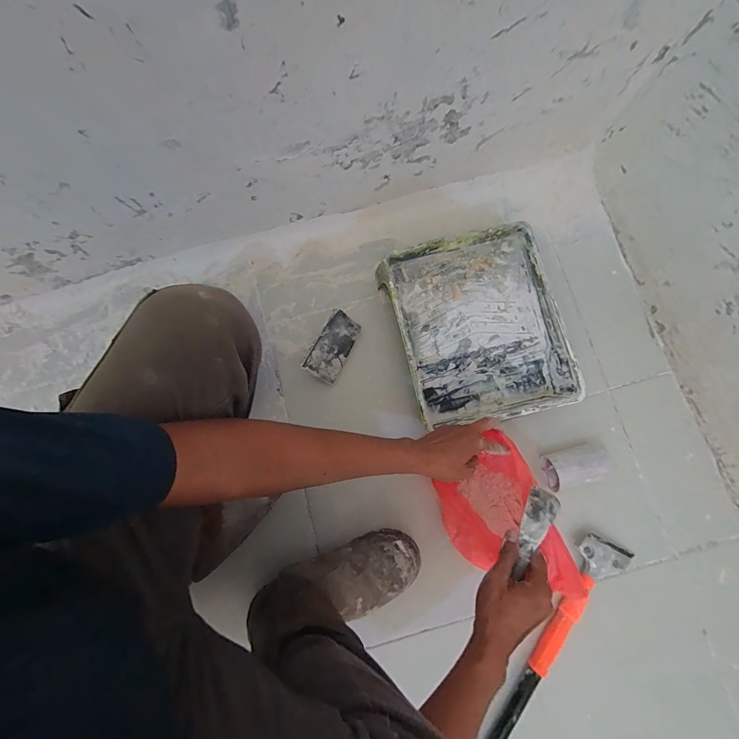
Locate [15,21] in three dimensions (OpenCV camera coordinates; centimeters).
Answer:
(-32.3, -31.8, 31.7)

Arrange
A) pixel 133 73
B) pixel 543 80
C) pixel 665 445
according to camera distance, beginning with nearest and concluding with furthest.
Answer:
pixel 133 73 < pixel 543 80 < pixel 665 445

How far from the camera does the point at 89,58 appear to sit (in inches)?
14.12

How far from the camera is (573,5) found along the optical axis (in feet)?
1.460

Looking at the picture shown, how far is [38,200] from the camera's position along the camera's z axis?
50.9cm

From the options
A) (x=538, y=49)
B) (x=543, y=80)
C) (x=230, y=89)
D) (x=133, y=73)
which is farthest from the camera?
(x=543, y=80)

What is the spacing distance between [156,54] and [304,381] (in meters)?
0.486

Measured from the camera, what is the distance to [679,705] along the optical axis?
57.8 cm

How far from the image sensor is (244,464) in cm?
32.9

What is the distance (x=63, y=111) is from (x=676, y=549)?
3.640 feet

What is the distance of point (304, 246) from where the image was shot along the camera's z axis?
71.2 centimetres

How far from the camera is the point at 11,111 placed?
1.273 ft

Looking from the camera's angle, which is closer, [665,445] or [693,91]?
[693,91]

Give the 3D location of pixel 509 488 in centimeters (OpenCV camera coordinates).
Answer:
(24.6, 20.9, 60.8)

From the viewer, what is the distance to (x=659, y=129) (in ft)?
1.884

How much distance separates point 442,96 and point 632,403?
630 millimetres

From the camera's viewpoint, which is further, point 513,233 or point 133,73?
point 513,233

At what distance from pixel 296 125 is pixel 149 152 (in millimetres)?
209

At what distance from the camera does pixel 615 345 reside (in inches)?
26.71

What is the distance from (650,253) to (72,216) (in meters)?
1.006

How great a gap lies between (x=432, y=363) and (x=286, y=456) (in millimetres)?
372

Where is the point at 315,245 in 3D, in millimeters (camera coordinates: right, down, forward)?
(-112, -255, 714)

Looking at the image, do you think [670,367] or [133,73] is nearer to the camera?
[133,73]
